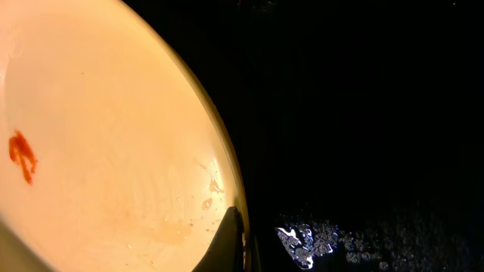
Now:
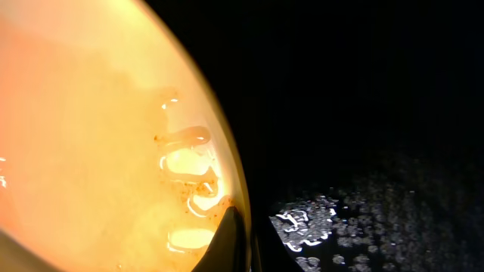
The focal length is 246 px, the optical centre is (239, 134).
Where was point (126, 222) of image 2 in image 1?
[144, 239]
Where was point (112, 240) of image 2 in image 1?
[125, 254]
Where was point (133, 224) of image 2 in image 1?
[150, 242]
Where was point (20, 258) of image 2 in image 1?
[30, 255]
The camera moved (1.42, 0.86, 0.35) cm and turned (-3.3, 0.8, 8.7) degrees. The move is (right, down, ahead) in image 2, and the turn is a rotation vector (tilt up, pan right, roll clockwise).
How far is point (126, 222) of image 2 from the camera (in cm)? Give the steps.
Same point in image 1: (144, 239)
Lens distortion: small
Corrected for the turn = (144, 239) rotated by (3.3, -0.8, -8.7) degrees = (158, 236)
Parallax in x = 158 - 126 = 32 px
Pixels from centre = 158 - 239 = -81 px
Depth = (focal length * move right - pixels from centre * move ahead) / parallax = (246 * 1.42 - (-81) * 0.35) / 32 = (349.32 - (-28.35)) / 32 = 377.67 / 32 = 11.8 cm
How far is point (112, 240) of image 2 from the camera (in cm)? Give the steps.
Same point in image 1: (125, 254)
Lens distortion: small
Corrected for the turn = (125, 254) rotated by (3.3, -0.8, -8.7) degrees = (142, 253)
Parallax in x = 142 - 112 = 30 px
Pixels from centre = 142 - 239 = -97 px
Depth = (focal length * move right - pixels from centre * move ahead) / parallax = (246 * 1.42 - (-97) * 0.35) / 30 = (349.32 - (-33.95)) / 30 = 383.27 / 30 = 12.8 cm
